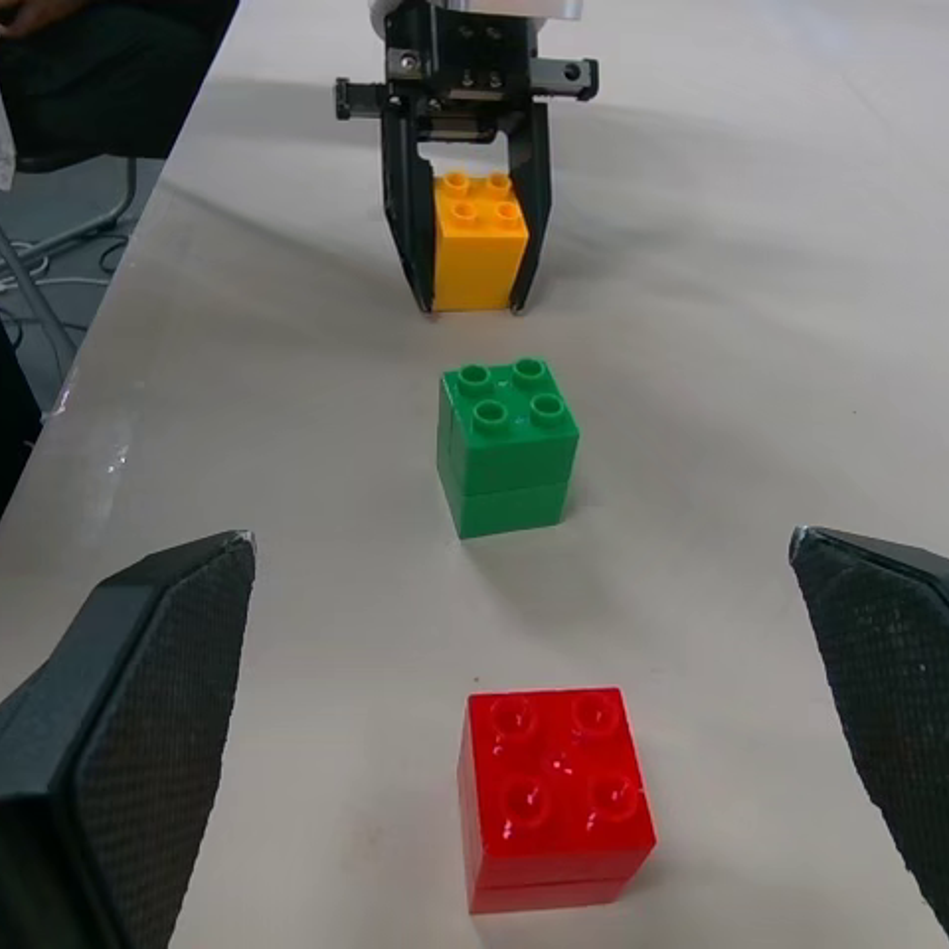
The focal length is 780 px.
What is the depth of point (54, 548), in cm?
22.6
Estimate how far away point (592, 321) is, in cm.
29.9
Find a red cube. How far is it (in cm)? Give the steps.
Position in the image: (554, 789)
Endpoints: (547, 691), (565, 905)
Size in pixels = sqrt((565 - 547)^2 + (905 - 691)^2) = 215 px
Physical size: about 4.3 cm
Distance = focal length * physical size / size in pixels = 780 * 4.3 / 215 = 15.6 cm
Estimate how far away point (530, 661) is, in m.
0.198
